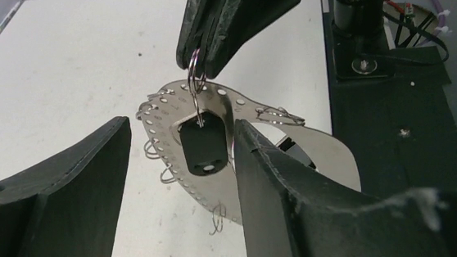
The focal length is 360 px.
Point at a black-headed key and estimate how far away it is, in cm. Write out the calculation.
Pixel: (204, 144)
Edge pixels: (182, 150), (225, 138)
Size in pixels = √((225 - 182)² + (150 - 138)²) = 45 px
Real size ≈ 2.0 cm
Depth = focal length · real size / size in pixels = 360 · 2.0 / 45 = 16.0 cm
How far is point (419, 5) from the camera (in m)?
0.517
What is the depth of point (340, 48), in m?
0.490
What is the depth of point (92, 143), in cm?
11.1
